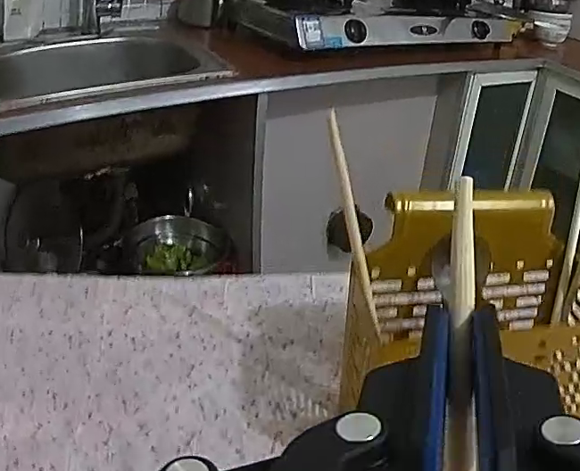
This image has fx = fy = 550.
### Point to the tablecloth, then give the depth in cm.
(14,423), 33.9 centimetres

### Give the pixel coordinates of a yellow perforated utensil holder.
(576,334)

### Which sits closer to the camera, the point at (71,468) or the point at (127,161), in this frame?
The point at (71,468)

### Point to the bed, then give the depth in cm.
I can't spot any bed.

